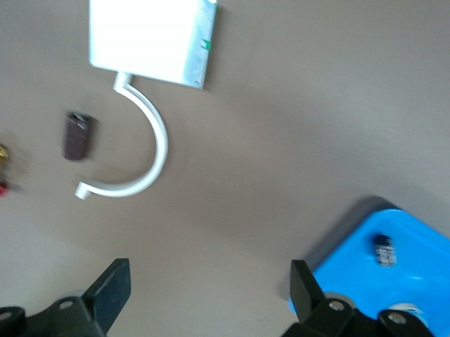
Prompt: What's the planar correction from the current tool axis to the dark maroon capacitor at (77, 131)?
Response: 18.8 centimetres to the left and 9.8 centimetres up

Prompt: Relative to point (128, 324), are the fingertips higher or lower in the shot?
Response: higher

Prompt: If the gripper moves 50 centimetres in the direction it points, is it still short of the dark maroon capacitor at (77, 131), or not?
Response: no

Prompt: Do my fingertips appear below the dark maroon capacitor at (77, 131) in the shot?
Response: yes

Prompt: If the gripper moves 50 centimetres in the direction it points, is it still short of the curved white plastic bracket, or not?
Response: no

